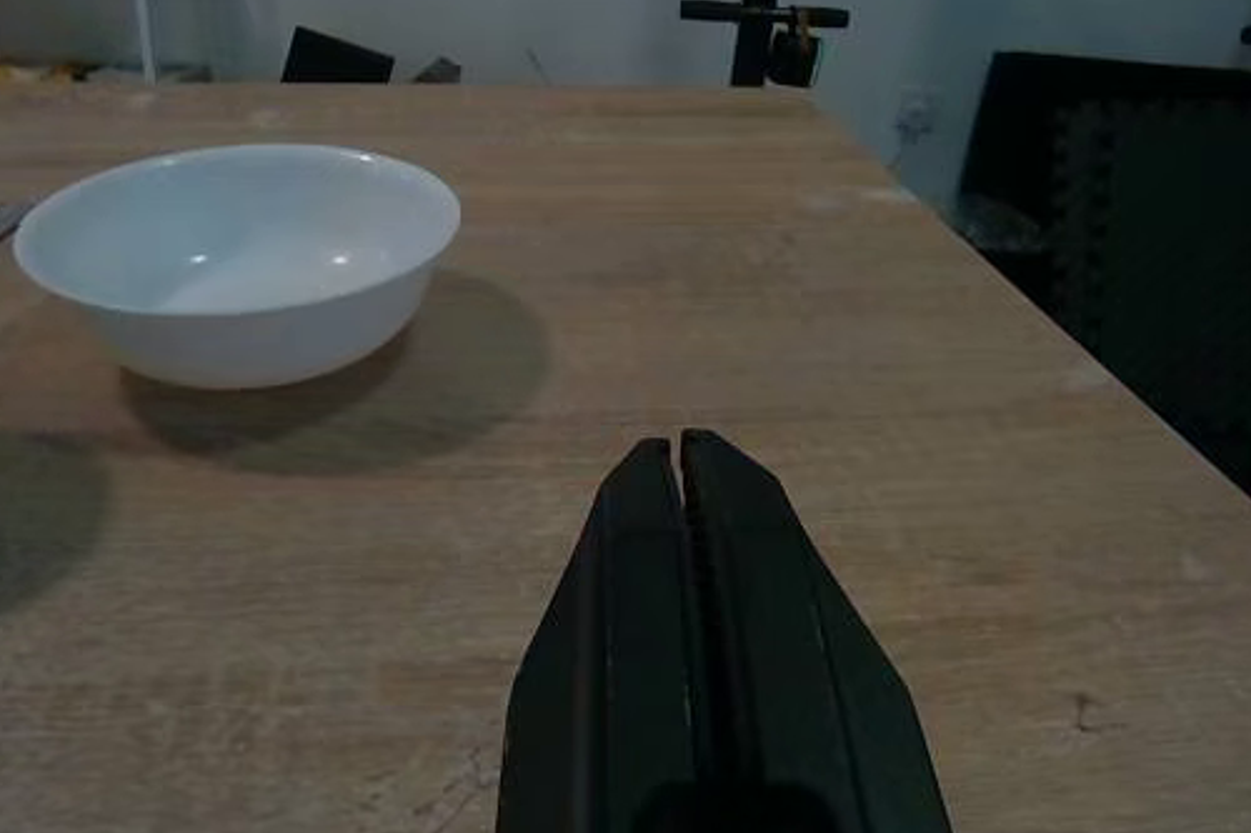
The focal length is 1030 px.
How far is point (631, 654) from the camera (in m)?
0.073
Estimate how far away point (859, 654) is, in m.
0.075
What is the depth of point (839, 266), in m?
0.450
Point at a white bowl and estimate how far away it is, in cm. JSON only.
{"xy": [241, 263], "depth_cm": 40.7}
